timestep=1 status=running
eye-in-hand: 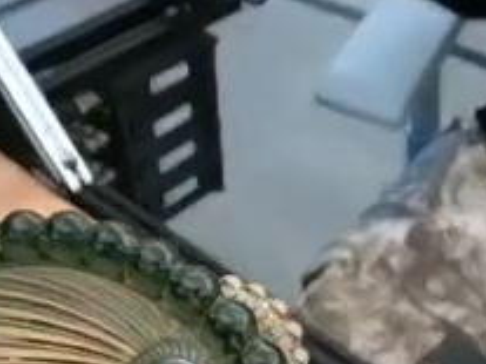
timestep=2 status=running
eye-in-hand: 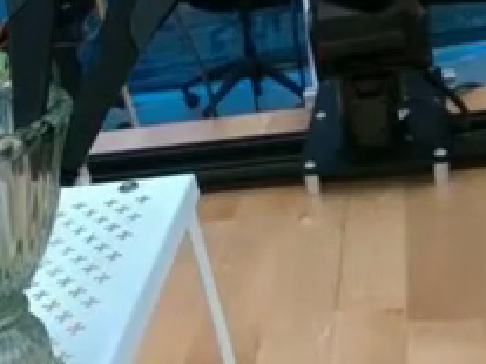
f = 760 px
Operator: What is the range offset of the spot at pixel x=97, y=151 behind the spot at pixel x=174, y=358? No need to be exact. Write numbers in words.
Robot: thirty-one centimetres
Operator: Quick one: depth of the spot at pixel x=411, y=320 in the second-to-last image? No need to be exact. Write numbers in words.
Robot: sixty-three centimetres
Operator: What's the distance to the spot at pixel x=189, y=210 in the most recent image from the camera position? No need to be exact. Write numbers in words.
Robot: thirty-seven centimetres
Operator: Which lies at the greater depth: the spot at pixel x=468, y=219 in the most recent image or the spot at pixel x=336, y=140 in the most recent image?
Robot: the spot at pixel x=336, y=140 in the most recent image
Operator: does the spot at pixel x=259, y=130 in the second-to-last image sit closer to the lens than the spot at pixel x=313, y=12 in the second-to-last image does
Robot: yes
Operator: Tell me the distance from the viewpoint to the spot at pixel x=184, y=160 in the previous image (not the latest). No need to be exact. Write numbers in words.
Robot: eighty-one centimetres
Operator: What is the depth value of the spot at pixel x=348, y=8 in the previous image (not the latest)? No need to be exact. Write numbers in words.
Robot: two hundred seventy-three centimetres
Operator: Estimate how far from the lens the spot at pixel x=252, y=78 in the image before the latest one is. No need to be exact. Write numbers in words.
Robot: two hundred forty-two centimetres
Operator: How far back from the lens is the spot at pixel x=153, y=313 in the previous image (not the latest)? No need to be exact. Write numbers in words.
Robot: eleven centimetres
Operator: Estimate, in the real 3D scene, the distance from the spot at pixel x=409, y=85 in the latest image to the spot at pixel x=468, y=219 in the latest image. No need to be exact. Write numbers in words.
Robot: nineteen centimetres
